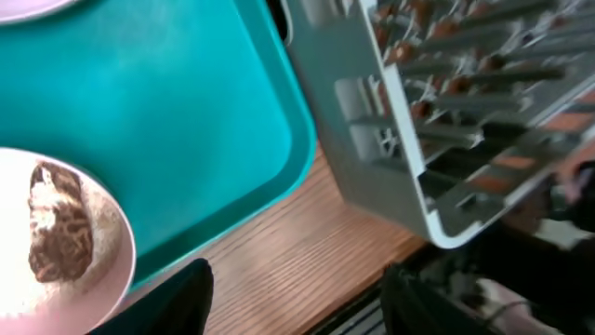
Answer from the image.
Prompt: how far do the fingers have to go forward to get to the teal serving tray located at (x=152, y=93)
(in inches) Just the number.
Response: 5.1

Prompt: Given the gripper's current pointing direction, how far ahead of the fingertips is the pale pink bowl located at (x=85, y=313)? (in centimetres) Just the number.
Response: 5.5

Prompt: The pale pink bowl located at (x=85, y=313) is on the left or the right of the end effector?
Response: left

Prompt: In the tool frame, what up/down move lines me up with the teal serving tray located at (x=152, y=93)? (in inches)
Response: up by 1.1

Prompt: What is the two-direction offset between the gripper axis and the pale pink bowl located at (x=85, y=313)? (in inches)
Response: left by 5.1, down by 3.5

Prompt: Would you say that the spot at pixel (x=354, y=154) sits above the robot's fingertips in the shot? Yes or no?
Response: Yes

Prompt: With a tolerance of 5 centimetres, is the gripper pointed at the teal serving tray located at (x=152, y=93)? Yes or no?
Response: No

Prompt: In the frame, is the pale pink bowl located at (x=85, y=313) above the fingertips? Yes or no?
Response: No

